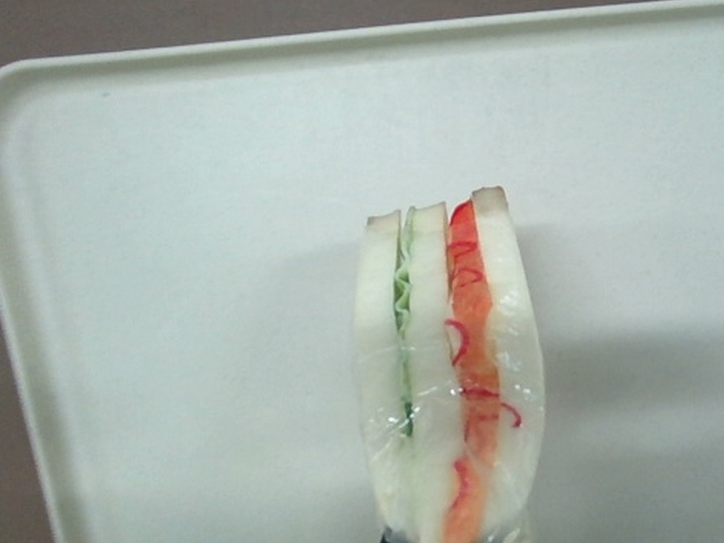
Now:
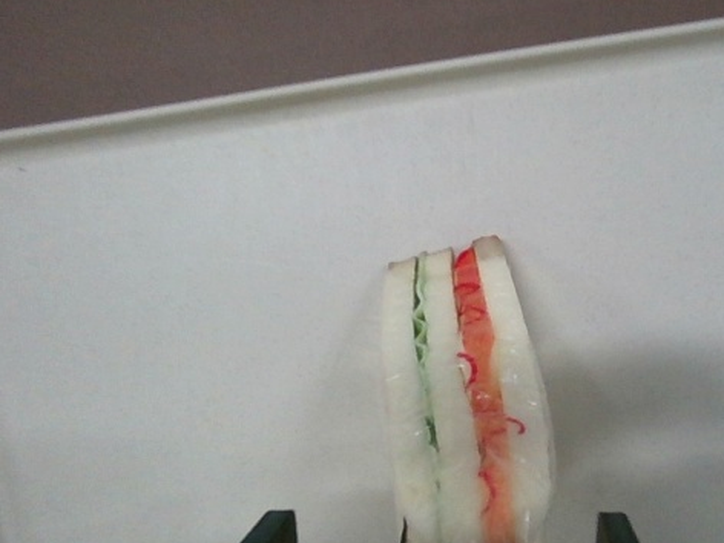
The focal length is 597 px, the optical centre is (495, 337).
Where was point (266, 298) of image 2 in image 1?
[337, 234]
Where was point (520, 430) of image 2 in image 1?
moved
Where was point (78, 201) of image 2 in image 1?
[160, 128]
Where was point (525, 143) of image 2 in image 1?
[596, 99]
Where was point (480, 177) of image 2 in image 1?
[551, 129]
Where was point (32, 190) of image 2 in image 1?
[116, 115]
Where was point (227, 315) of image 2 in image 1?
[299, 248]
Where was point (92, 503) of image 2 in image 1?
[160, 422]
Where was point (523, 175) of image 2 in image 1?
[592, 130]
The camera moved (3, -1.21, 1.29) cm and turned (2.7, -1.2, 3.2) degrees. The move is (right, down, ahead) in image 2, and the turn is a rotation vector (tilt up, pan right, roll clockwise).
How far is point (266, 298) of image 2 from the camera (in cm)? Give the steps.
In image 1: (337, 234)
Lens distortion: small
Corrected for the turn = (337, 234) rotated by (-2.7, 1.2, -3.2) degrees = (347, 272)
Shift in x = 347 - 266 = 81 px
Pixels from centre = 347 - 495 = -148 px
Depth = (focal length × move right - pixels from centre × move ahead) / shift = (597 × 3 - (-148) × 1.29) / 81 = (1791 - (-190.92)) / 81 = 1981.92 / 81 = 24.5 cm
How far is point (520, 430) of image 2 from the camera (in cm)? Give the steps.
In image 1: it moved, so can't triangulate
Depth by eye ≈ 17.2 cm
